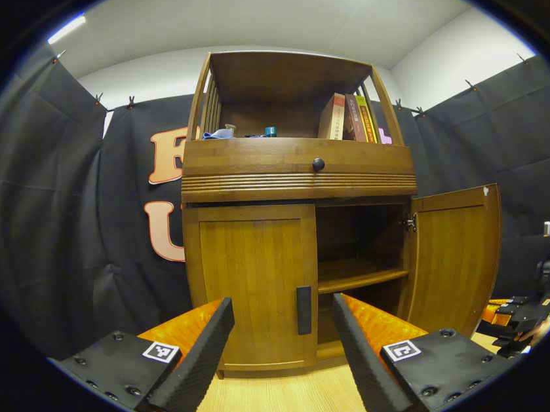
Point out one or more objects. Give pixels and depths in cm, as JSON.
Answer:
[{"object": "brown wooden double-door shoe cabinet", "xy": [298, 175], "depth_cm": 42.3}]

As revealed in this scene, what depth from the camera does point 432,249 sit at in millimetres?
374

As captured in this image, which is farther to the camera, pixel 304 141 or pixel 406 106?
pixel 406 106

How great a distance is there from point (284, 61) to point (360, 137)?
417 mm

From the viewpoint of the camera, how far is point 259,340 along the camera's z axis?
403 millimetres

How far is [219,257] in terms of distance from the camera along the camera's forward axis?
1.339ft

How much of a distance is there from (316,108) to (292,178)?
0.654 metres

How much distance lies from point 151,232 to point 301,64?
1025 mm

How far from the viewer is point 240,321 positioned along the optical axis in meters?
0.402

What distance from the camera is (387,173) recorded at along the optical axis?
0.444m

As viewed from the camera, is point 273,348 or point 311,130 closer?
point 273,348

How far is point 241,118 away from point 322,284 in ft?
2.588

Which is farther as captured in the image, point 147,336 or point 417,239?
point 417,239

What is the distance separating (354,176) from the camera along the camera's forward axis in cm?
43.5

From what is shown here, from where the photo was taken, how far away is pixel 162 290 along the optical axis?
0.856 meters

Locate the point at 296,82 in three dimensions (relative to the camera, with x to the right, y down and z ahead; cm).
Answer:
(8.3, -56.1, 70.5)

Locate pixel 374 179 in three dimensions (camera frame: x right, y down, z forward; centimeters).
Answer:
(22.8, -6.8, 43.9)

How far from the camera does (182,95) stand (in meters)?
0.980
